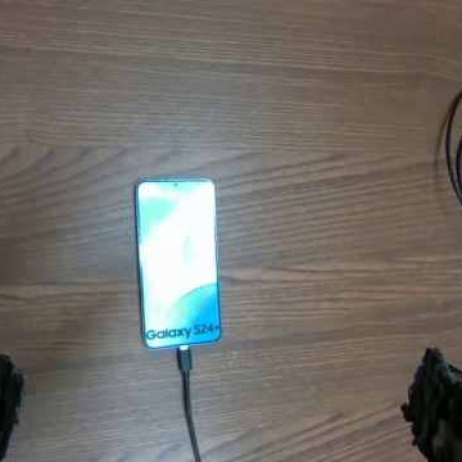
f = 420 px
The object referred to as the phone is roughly 15.6 centimeters long.
